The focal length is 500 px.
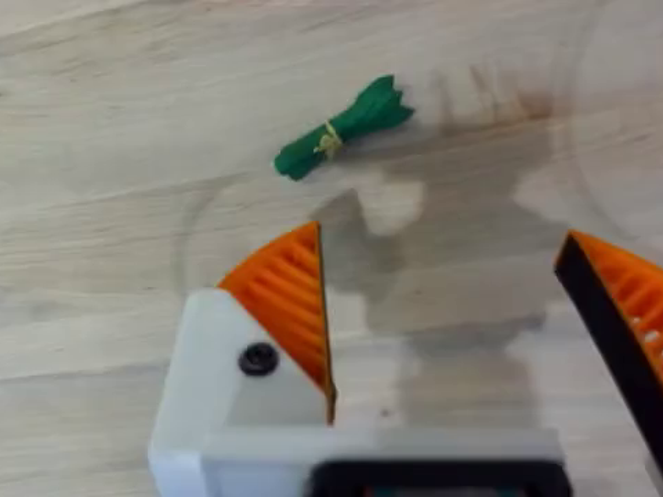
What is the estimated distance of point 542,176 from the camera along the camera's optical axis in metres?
0.28

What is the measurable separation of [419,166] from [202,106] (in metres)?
0.13

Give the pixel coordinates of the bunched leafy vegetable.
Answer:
[341, 127]

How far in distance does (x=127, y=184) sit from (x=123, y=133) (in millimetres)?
31

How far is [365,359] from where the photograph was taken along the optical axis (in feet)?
0.96

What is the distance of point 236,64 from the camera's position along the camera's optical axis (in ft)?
0.98

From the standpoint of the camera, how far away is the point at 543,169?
0.914ft

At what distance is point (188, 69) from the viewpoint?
0.991 ft

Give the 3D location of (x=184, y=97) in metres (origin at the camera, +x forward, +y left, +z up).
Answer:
(0.303, 0.089, 0.091)

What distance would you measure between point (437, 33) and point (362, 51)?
4.2 centimetres

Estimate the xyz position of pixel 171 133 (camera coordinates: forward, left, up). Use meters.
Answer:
(0.305, 0.097, 0.070)

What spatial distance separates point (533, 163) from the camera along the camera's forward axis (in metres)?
0.28

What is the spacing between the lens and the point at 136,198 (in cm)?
31.0

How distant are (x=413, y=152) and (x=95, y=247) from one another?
20.4cm

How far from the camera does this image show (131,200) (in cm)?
31.0
